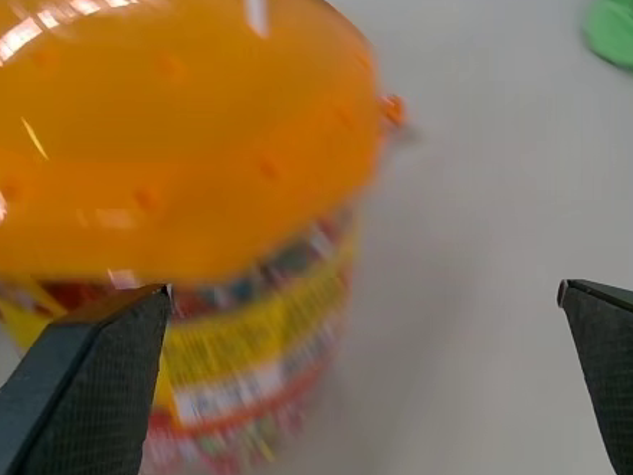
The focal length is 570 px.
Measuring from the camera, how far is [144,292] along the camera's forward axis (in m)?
0.094

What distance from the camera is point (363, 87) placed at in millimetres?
163

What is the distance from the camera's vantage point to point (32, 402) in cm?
6.2

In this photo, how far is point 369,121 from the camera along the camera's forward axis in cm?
16.1

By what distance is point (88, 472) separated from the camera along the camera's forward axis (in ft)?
0.222

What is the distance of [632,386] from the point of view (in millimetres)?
77

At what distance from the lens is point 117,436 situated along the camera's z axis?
0.076 meters

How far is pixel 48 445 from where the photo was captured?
60 mm

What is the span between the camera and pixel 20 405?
0.062 m
